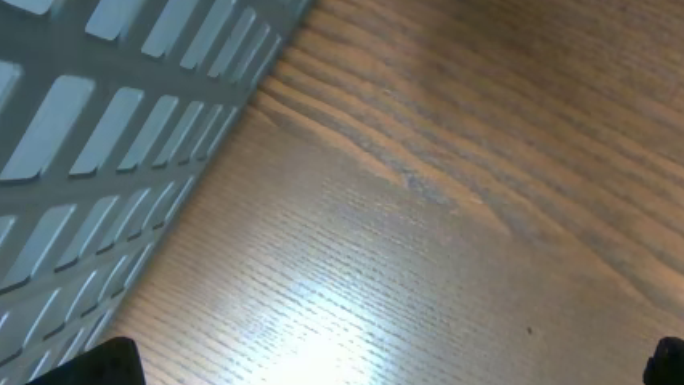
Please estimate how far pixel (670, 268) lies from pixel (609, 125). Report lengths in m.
0.079 m
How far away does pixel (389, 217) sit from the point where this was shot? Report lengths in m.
0.275 m
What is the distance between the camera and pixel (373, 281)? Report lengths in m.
0.278 m
